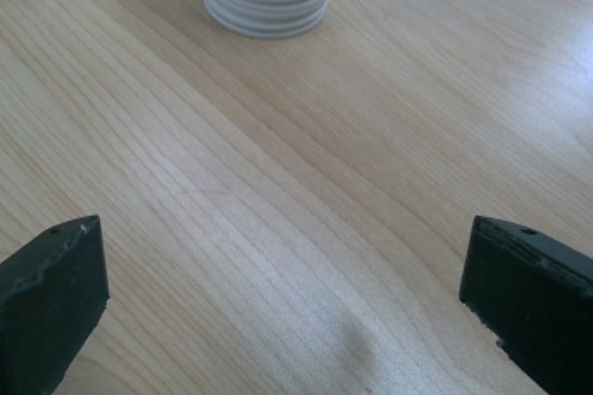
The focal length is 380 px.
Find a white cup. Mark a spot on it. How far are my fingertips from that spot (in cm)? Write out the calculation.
Where the fingertips would meet: pixel (278, 228), depth ≈ 11.2 cm
White cup: pixel (266, 19), depth ≈ 19.3 cm
Ahead = object depth - fingertip depth = 19.3 - 11.2 = 8.1 cm
Right of the fingertips ≈ 0.0 cm
Down from the fingertips ≈ -10.3 cm
Distance = √(ahead² + right² + down²) = √(8.1² + 0.0² + (-10.3)²) = 13.1 cm
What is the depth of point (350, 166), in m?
0.166
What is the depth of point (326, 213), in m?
0.154
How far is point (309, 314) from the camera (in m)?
0.134
